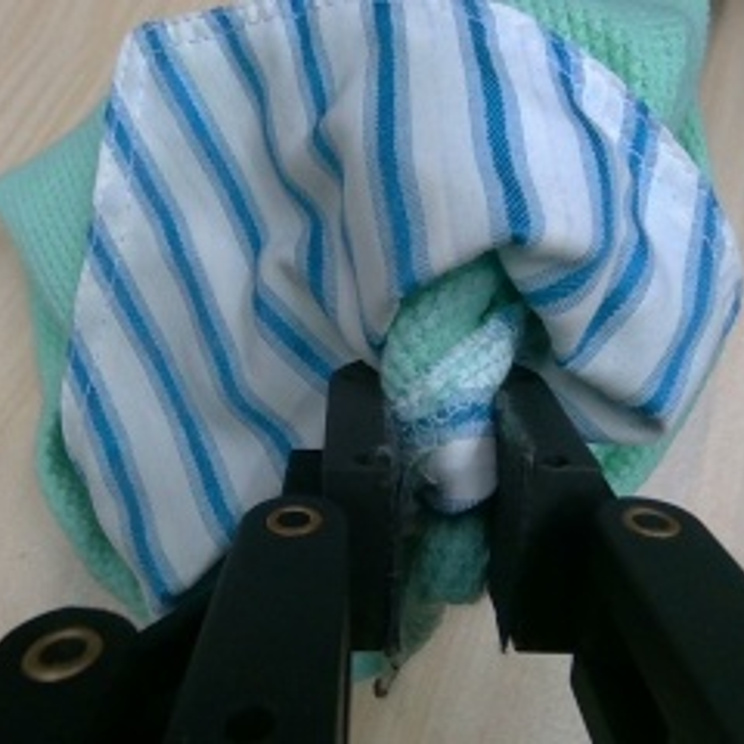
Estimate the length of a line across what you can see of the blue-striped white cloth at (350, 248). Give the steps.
True span ≈ 9.9 cm
Edges: (72, 348), (668, 135)
Span in the image = √((668 - 72)² + (348 - 135)²) = 633 px
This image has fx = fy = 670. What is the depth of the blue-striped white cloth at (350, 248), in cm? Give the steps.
Distance from the camera = focal length × true span / span in the image = 670 × 9.9 / 633 = 10.5 cm
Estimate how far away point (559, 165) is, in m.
0.082
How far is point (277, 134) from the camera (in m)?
0.105
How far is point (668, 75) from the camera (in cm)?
10.9
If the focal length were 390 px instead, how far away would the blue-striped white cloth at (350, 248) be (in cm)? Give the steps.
Distance from the camera = focal length × true span / span in the image = 390 × 9.9 / 633 = 6.1 cm
